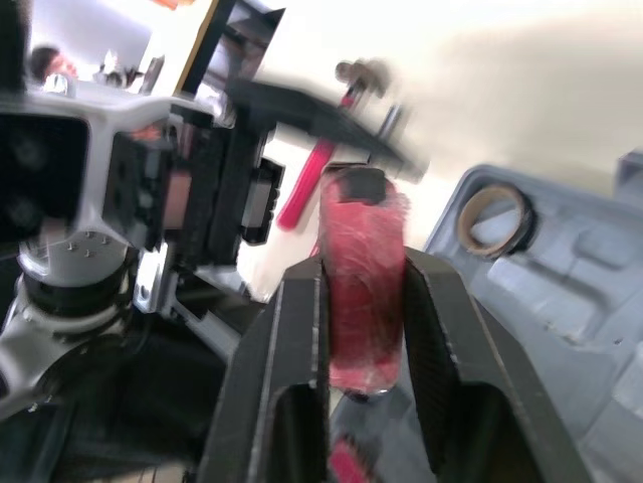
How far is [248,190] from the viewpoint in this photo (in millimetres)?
152

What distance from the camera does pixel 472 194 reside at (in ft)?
0.76

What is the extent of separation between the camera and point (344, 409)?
24.4 cm

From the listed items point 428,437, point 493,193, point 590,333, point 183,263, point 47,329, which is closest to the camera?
point 428,437

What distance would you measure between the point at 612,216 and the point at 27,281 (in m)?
0.32

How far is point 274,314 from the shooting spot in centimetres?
7.0

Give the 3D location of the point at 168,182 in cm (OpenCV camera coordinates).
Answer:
(-5.0, -1.9, 12.8)

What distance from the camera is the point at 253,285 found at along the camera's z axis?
16.64 inches

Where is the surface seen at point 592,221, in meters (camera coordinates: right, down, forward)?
(0.123, -0.009, 0.177)

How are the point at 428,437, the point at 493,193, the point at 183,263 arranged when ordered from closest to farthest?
1. the point at 428,437
2. the point at 183,263
3. the point at 493,193

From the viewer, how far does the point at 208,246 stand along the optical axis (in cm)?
14.3

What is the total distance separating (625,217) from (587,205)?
16 millimetres

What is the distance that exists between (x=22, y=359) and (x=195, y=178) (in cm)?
21.9

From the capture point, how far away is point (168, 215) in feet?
0.43

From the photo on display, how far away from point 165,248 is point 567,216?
17.9 centimetres

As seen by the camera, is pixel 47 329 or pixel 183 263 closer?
pixel 183 263

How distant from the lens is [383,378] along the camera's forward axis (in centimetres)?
8.9

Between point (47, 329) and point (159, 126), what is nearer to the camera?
point (159, 126)

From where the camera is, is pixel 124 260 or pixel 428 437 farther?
pixel 124 260

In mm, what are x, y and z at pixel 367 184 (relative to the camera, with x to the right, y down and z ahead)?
(10, -13, 91)

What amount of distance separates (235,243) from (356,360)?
82 millimetres

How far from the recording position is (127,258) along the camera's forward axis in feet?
0.85

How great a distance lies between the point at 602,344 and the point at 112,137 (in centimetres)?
21.0
